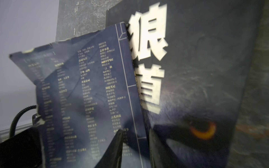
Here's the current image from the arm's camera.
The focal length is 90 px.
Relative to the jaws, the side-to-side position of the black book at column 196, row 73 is 4.2 cm to the right.
